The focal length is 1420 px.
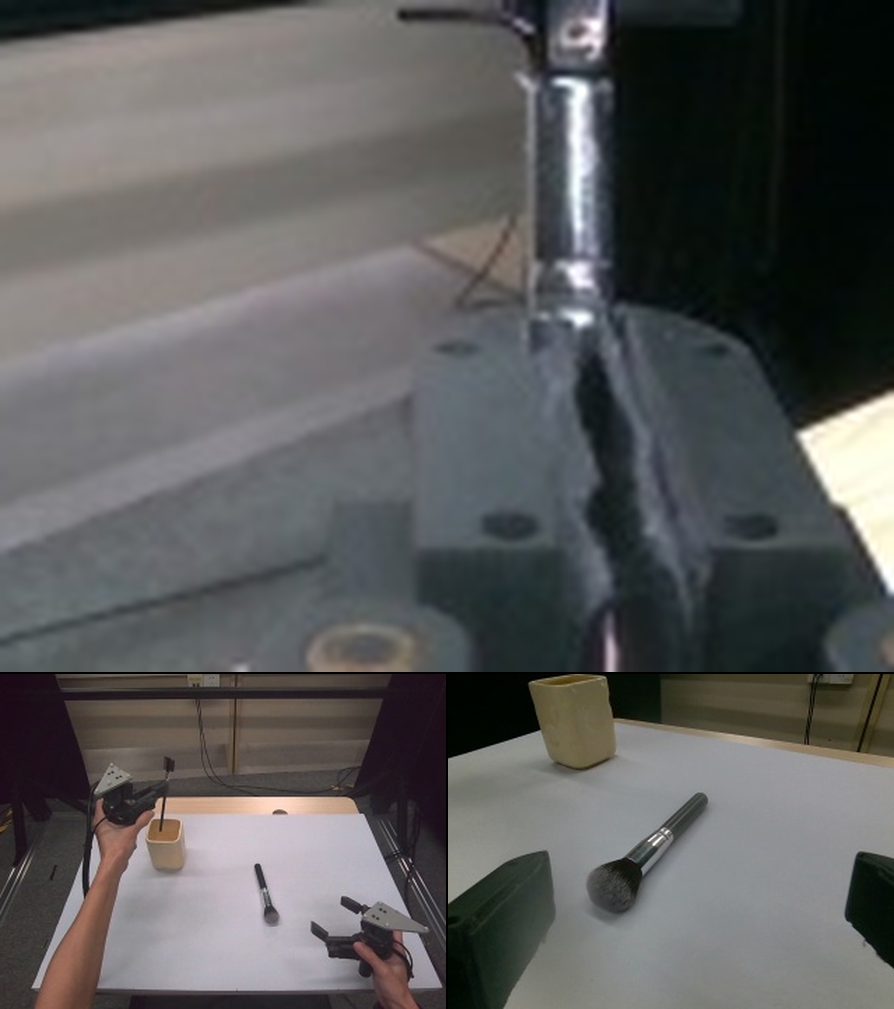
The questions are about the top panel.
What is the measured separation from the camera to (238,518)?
173.2 cm

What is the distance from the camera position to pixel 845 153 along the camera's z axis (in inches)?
59.61

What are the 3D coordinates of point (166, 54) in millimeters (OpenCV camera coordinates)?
(-300, -299, 1510)

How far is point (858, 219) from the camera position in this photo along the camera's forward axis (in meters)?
1.535

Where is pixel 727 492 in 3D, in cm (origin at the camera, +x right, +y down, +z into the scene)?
(1.6, 0.9, 8.3)

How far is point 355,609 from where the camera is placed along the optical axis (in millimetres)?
74

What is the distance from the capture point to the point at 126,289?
1.602m

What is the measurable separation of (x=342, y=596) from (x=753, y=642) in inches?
0.93

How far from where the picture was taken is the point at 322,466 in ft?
6.091

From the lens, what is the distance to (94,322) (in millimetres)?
1587

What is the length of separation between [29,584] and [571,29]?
62.36 inches

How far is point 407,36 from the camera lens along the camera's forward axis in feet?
5.651

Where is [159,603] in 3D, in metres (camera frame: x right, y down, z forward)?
(-0.321, 0.299, 1.578)

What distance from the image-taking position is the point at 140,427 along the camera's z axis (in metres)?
1.797
